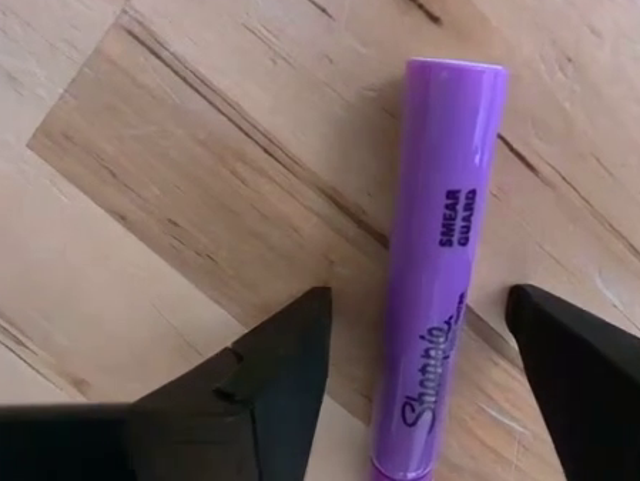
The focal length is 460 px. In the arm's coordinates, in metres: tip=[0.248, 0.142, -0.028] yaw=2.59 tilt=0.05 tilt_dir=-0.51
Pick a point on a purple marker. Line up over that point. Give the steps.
Purple marker: at (455, 89)
Where the gripper would land: (430, 302)
Gap right in the image ~ 0.000 m
Gap up in the image ~ 0.051 m
Image right, in the arm's axes = (cos(yaw), sin(yaw)) = (cos(2.59), sin(2.59)) = (-0.852, 0.524)
Image up, in the arm's axes = (-sin(yaw), cos(yaw)) = (-0.524, -0.852)
Move = gap right * image right + gap up * image up = 0.000 * (-0.852, 0.524) + 0.051 * (-0.524, -0.852) = (-0.027, -0.043) m
New position = tip + move = (0.248, 0.142) + (-0.027, -0.043) = (0.221, 0.099) m
Length of the move = sqrt((-0.027)**2 + (-0.043)**2) = 0.051 m
Lined up before moving (within 0.02 m)? 0.051 >= 0.02, so no
